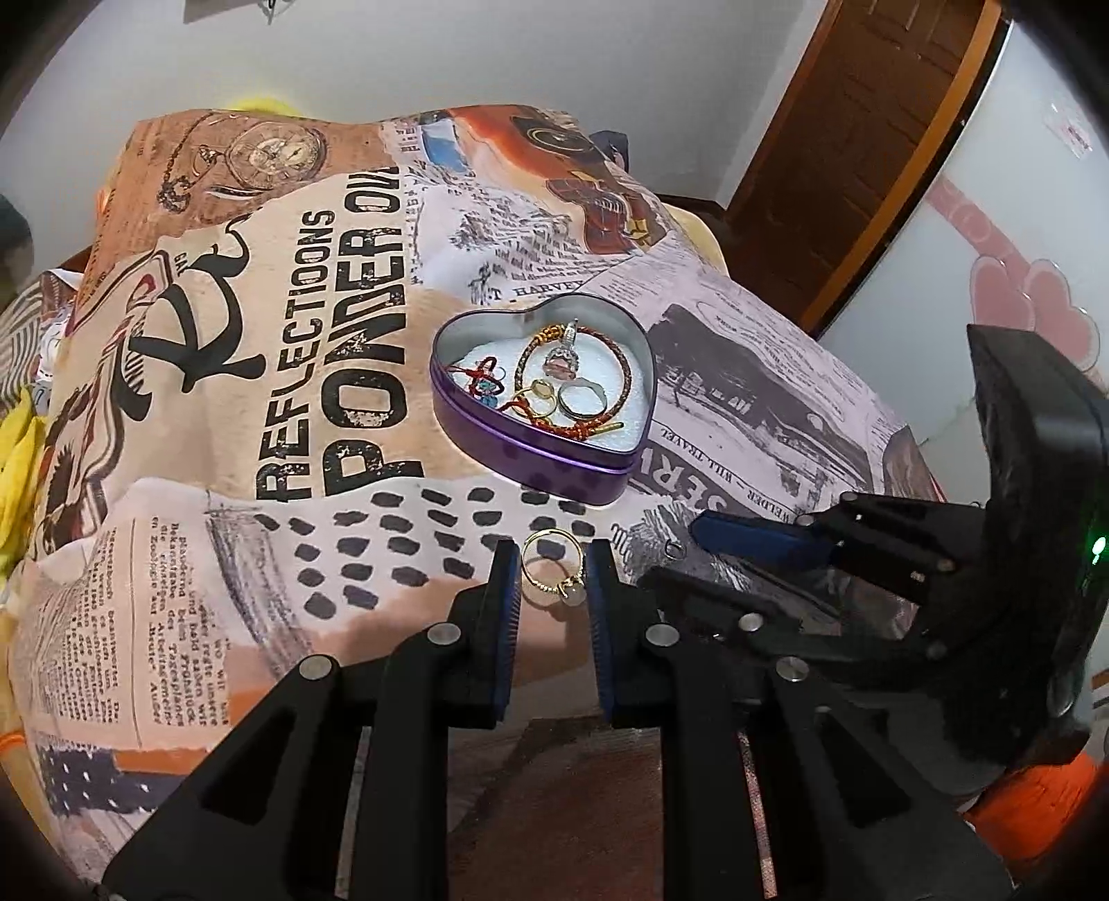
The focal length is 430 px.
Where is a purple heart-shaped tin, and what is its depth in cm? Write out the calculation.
Position in the image: (555, 466)
Endpoints: (430, 353), (652, 418)
Size in pixels = √((652 - 430)² + (418 - 353)²) = 231 px
Physical size ≈ 9.6 cm
Depth = focal length × physical size / size in pixels = 430 × 9.6 / 231 = 17.9 cm
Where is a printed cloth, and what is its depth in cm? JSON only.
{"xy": [333, 430], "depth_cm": 16.1}
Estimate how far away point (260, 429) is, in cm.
15.0
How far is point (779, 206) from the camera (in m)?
1.56
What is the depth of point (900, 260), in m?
0.77
